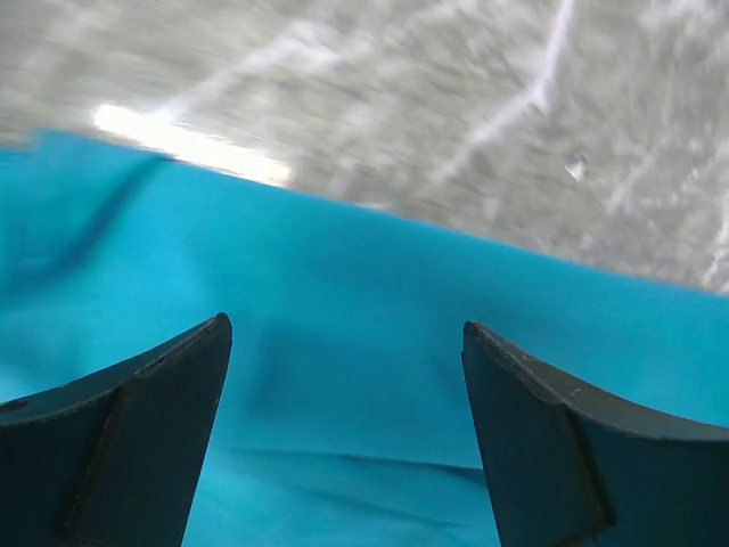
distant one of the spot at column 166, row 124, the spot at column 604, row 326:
the spot at column 604, row 326
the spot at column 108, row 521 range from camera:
81 mm
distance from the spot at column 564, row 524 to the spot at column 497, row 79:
186 mm
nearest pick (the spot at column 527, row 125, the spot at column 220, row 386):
the spot at column 220, row 386
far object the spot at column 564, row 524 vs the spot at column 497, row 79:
the spot at column 497, row 79
